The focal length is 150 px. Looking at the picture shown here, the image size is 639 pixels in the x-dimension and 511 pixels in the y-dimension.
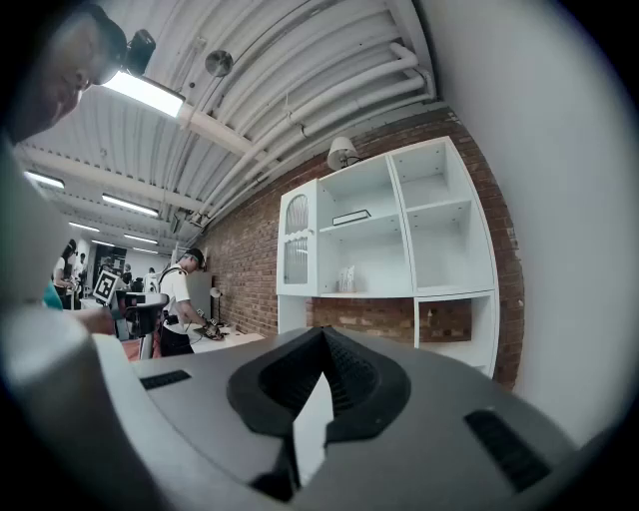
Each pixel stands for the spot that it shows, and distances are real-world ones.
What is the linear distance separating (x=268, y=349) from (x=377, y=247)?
0.82 metres

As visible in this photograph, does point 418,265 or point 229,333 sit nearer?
point 418,265

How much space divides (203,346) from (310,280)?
48.77 inches

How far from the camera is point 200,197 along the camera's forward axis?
8.166 feet

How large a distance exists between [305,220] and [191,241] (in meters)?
4.62

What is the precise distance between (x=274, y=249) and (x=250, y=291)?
1.978 ft

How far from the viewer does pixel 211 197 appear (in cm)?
189.5

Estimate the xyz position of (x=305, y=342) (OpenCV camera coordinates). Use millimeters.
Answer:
(-10, 55, 87)

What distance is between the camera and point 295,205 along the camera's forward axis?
89.2 cm

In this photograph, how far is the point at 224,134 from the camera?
119.6 cm

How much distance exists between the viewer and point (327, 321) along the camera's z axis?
98.9 cm

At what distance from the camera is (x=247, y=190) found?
178.9 cm

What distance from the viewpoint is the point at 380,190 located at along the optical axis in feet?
2.80

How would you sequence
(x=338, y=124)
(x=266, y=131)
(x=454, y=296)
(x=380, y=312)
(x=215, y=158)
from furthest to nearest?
(x=215, y=158)
(x=266, y=131)
(x=338, y=124)
(x=380, y=312)
(x=454, y=296)

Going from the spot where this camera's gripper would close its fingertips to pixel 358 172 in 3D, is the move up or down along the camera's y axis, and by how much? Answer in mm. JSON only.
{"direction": "up", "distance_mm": 501}

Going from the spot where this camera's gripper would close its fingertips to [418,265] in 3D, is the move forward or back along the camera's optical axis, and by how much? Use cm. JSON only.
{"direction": "forward", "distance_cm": 56.9}

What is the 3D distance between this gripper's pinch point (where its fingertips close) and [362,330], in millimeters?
881

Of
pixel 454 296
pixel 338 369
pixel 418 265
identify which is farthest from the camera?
pixel 418 265

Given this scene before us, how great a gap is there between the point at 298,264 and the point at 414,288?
554mm

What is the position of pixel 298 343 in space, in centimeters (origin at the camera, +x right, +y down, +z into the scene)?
(-1.4, 5.4, 8.3)

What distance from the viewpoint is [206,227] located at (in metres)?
3.23

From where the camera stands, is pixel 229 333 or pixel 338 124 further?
pixel 229 333

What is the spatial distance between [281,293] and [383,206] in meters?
0.78

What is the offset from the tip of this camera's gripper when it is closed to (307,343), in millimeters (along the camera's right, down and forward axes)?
(-2, 4, -18)

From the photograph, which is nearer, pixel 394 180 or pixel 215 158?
pixel 394 180

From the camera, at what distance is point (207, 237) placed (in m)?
3.10

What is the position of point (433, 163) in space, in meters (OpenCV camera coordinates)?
(0.570, -0.466, 0.594)
